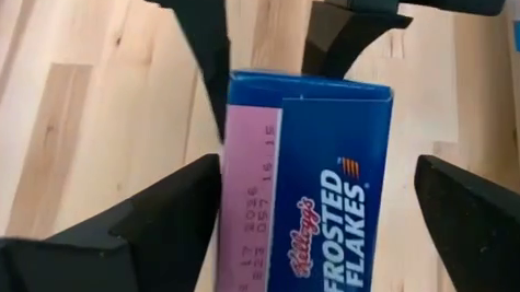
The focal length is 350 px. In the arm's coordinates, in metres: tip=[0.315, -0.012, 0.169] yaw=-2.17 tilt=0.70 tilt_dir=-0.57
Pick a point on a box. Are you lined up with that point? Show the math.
Box: pixel (308, 124)
Spot straight below the gripper: (320, 168)
Error right in the picture ≈ -0.005 m
Error up in the picture ≈ 0.005 m
Picture right, in the arm's axes = (cos(yaw), sin(yaw)) = (cos(-2.17), sin(-2.17)) = (-0.564, -0.826)
Picture up, in the arm's axes = (-sin(yaw), cos(yaw)) = (0.826, -0.564)
Move = error right · picture right + error up · picture up = -0.005 · (-0.564, -0.826) + 0.005 · (0.826, -0.564) = (0.007, 0.001) m
Target = tip + move = (0.315, -0.012) + (0.007, 0.001) = (0.322, -0.011) m
Distance to move = √(0.007² + 0.001²) = 0.007 m
Lined up (within 0.02 m)? 0.007 < 0.02, so yes
